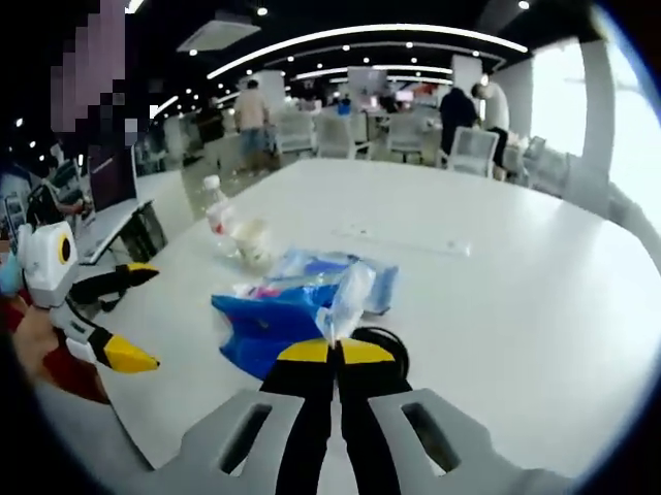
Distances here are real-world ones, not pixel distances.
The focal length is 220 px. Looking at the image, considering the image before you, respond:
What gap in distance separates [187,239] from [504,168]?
2.901 metres

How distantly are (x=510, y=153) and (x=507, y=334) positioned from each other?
9.106 feet

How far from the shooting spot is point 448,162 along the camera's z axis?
1681 millimetres

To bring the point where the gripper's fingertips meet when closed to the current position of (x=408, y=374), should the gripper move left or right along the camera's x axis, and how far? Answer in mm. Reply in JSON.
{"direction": "right", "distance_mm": 77}

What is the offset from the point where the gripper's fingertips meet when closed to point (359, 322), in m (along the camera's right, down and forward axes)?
(0.024, 0.054, 0.161)

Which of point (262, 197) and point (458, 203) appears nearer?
point (458, 203)

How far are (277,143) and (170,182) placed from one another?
155.9cm

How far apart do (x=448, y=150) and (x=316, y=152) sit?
1.606 meters

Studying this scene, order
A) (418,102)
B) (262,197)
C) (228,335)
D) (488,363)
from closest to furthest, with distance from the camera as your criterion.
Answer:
(488,363), (228,335), (262,197), (418,102)

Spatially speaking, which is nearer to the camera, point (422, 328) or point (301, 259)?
point (422, 328)

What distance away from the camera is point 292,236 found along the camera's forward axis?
1.581 feet

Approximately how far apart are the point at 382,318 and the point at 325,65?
5.919m

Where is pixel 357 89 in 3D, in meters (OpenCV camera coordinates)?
(0.330, -2.193, 2.542)

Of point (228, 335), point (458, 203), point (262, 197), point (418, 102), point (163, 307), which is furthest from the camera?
point (418, 102)

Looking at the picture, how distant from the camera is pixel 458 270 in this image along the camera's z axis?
1.150 feet

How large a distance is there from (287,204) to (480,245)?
0.518m

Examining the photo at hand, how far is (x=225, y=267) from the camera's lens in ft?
1.341

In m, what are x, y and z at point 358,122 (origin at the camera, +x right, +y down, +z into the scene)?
(0.352, -1.761, 2.823)

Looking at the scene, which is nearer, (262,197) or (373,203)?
(373,203)

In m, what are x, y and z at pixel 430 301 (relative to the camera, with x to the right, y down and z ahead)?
(0.147, 0.090, 0.306)

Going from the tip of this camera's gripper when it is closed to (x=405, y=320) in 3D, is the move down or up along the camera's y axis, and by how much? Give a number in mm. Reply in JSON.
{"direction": "down", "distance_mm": 54}

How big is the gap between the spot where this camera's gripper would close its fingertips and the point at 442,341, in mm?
195

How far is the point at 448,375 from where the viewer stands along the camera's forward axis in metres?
0.206

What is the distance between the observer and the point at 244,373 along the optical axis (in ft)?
0.751

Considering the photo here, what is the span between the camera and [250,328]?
0.153 meters

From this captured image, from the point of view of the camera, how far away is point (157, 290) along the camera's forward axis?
35.5 centimetres

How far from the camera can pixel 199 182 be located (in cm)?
366.5
